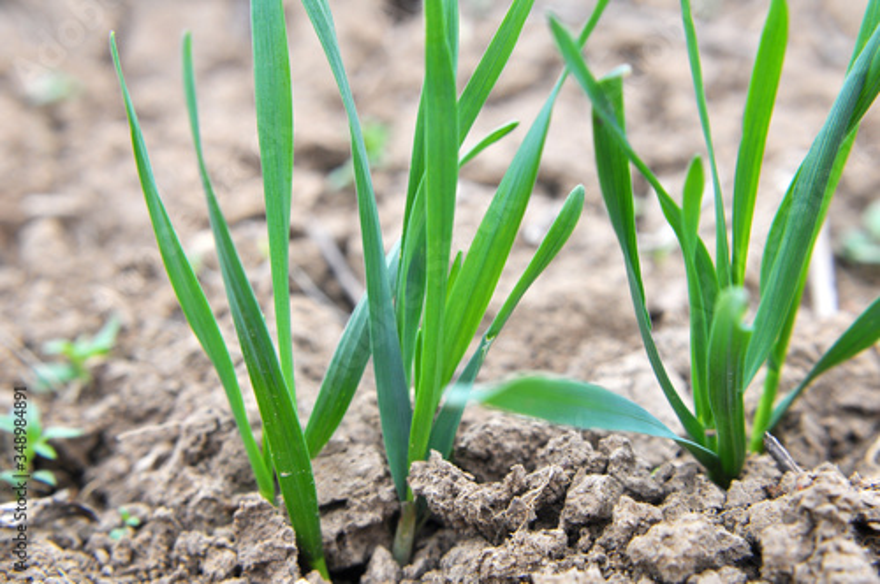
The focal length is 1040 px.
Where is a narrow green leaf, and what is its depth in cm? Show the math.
Position in the image: (263, 370)
Endpoints: (189, 43), (326, 576)
Size in the image = sqrt((326 - 189)^2 + (576 - 43)^2) = 550 px
Real size: about 11.3 cm
Depth = focal length * real size / size in the image = 1040 * 11.3 / 550 = 21.4 cm
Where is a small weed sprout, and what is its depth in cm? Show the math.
Position in the image: (74, 357)
Endpoints: (36, 386), (118, 328)
Size in the image = sqrt((118 - 36)^2 + (386 - 328)^2) = 100 px
Real size: about 3.2 cm
Depth = focal length * real size / size in the image = 1040 * 3.2 / 100 = 33.3 cm
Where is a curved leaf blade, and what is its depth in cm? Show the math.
Position in the image: (192, 291)
Endpoints: (111, 34), (270, 498)
Size in the image = sqrt((270 - 111)^2 + (498 - 34)^2) = 490 px
Real size: about 10.1 cm
Depth = focal length * real size / size in the image = 1040 * 10.1 / 490 = 21.4 cm
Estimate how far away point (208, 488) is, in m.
0.252
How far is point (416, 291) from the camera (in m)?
0.227
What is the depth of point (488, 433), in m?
0.245
